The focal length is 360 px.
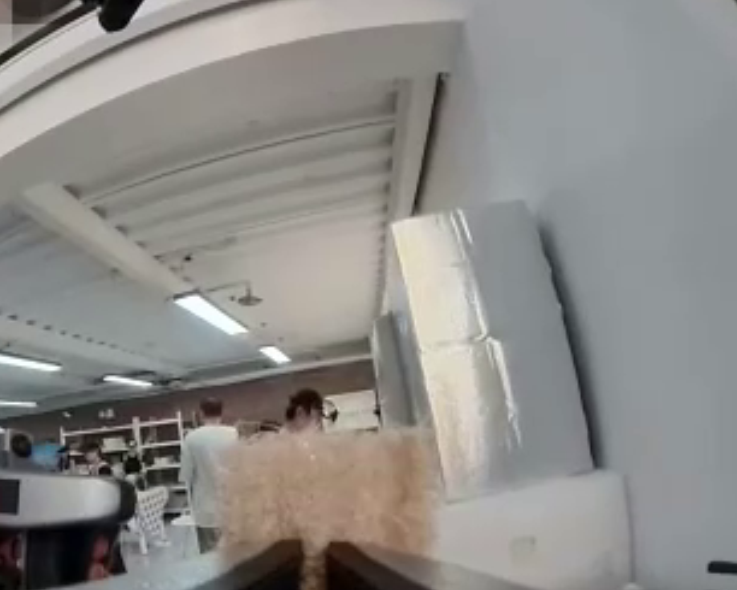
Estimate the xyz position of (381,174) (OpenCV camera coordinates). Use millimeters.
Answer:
(93, -781, 2368)

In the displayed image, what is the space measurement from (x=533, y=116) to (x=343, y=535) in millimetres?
1049

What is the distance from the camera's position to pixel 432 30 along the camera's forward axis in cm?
114.7

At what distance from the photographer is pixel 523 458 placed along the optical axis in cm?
73.8

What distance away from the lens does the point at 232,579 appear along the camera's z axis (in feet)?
0.212

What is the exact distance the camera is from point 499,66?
3.241 ft

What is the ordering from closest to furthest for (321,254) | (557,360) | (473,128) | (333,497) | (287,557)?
(287,557), (333,497), (557,360), (473,128), (321,254)

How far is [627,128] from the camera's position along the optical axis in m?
0.587

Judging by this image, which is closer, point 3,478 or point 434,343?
point 3,478

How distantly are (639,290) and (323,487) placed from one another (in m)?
0.745

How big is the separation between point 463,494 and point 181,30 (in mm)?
1742

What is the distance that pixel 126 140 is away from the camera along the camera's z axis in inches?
48.72

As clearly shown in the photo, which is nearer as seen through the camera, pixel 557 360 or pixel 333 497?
pixel 333 497

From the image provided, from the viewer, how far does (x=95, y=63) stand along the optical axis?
1113 millimetres

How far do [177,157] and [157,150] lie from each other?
0.376ft

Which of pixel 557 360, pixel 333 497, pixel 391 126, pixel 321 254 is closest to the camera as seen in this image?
pixel 333 497

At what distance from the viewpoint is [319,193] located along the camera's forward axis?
7.982ft

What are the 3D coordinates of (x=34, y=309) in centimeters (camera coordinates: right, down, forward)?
(-335.4, 2.0, 281.7)

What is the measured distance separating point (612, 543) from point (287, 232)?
8.825 feet

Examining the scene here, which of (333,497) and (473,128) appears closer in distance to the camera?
(333,497)

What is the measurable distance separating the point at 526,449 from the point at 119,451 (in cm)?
506.3

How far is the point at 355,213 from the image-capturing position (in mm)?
2765

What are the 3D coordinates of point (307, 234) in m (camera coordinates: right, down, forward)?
(-0.483, -0.488, 2.900)
